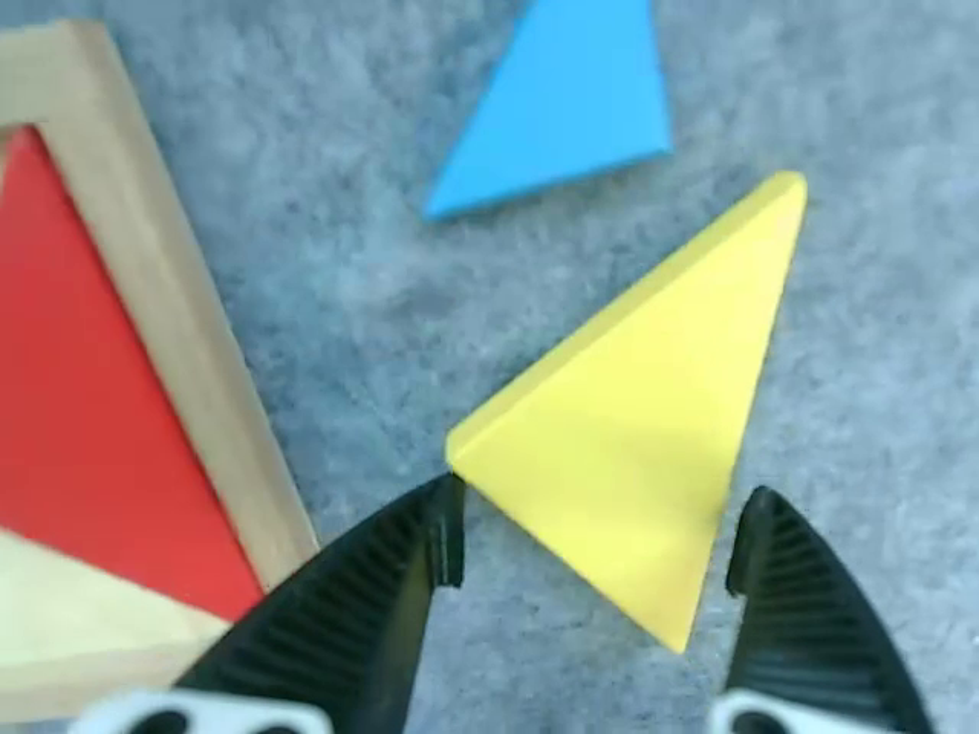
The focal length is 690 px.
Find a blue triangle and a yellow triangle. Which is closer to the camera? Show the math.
Blue triangle: pixel (569, 100), depth ≈ 8.6 cm
Yellow triangle: pixel (643, 405), depth ≈ 10.8 cm
Comparison: 8.6 < 10.8
Closer to the camera: blue triangle
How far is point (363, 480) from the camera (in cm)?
12.6
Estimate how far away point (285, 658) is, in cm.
8.1
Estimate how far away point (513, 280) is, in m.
0.108
